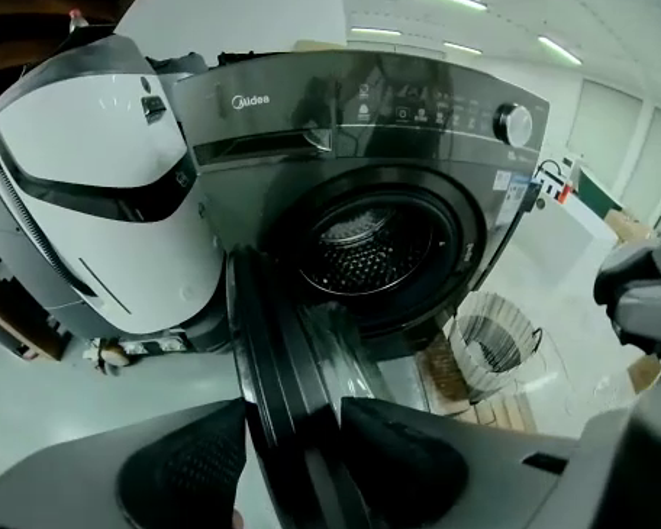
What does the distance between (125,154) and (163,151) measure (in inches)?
5.66

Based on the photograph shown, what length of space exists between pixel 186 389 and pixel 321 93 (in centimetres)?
106.8

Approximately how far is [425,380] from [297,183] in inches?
35.62

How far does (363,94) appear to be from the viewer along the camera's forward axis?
26.3 centimetres

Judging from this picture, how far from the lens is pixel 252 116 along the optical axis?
0.857 ft

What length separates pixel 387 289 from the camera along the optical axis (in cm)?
71.7

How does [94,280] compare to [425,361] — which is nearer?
[94,280]

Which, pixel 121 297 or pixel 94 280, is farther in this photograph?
pixel 121 297

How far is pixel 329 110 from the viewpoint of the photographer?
0.889ft

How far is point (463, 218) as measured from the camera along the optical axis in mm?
409

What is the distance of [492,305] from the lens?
969mm

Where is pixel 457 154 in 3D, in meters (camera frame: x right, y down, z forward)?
(0.206, -0.179, 0.326)

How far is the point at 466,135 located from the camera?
30.8cm

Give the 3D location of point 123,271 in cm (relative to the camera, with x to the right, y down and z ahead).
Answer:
(-57.8, 0.2, 45.8)

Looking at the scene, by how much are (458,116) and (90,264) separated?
2.865 feet

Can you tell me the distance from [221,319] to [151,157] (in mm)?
567

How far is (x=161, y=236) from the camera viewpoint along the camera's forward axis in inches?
20.10

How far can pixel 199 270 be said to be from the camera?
0.658m

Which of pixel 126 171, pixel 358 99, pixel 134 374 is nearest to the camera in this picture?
pixel 358 99

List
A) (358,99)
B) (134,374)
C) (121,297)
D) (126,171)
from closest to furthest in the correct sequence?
1. (358,99)
2. (126,171)
3. (121,297)
4. (134,374)

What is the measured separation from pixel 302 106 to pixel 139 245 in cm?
53.8

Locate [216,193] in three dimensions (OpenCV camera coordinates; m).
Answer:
(-0.183, -0.123, 0.327)

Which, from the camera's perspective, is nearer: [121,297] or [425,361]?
[121,297]
